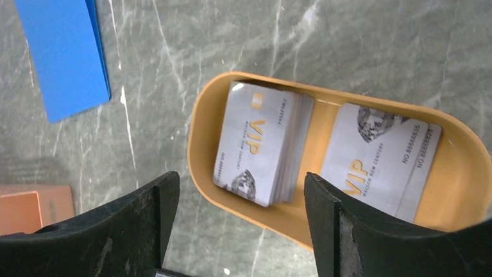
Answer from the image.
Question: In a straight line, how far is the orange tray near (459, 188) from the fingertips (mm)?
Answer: roughly 132 millimeters

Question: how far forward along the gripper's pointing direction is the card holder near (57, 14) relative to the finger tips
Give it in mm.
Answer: roughly 284 millimeters

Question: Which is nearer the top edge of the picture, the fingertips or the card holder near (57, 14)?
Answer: the card holder near (57, 14)

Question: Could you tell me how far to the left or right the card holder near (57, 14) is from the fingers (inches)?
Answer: left 10.0 inches

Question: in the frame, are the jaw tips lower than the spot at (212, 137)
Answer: yes

